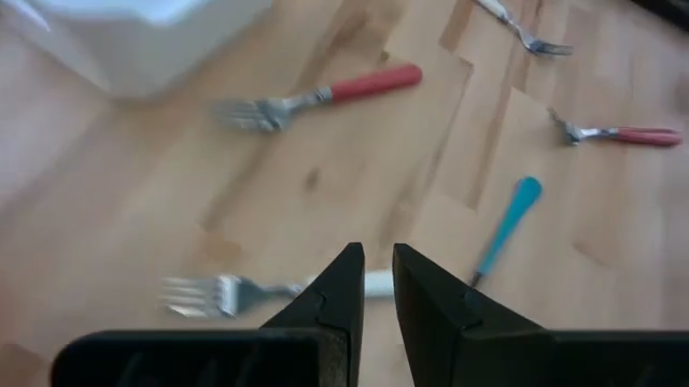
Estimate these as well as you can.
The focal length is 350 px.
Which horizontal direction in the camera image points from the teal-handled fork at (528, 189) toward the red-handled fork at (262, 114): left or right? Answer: Left
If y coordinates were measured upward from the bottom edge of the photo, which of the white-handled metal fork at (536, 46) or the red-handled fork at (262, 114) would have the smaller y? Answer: The red-handled fork
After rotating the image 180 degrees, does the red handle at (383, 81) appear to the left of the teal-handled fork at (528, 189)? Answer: No
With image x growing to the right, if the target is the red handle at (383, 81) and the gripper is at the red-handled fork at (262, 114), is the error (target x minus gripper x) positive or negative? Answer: Positive
